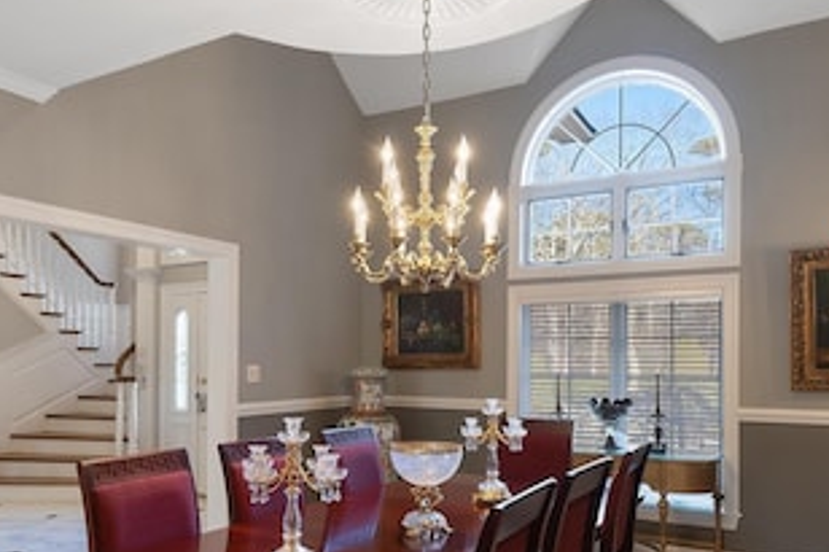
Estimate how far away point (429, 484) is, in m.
2.410
